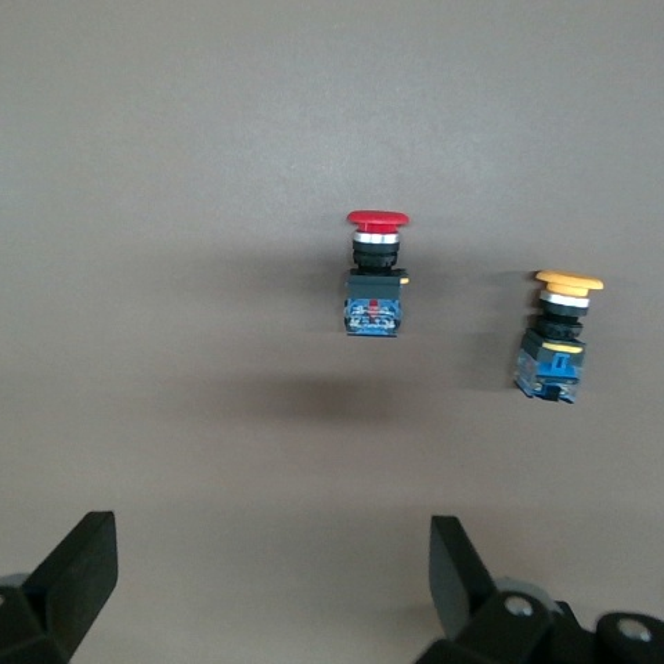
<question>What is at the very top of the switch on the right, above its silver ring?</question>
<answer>A yellow mushroom-shaped cap</answer>
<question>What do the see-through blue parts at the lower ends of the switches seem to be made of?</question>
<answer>They seem to be made of clear blue plastic.</answer>
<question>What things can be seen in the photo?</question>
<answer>Two push-button switches, one red-topped and one yellow-topped, lie on a plain grey surface, with black gripper fingers at the bottom edge.</answer>
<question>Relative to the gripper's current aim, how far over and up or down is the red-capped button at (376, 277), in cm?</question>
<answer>right by 5.2, up by 7.5</answer>
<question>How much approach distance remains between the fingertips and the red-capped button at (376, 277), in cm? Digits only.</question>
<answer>17.8</answer>
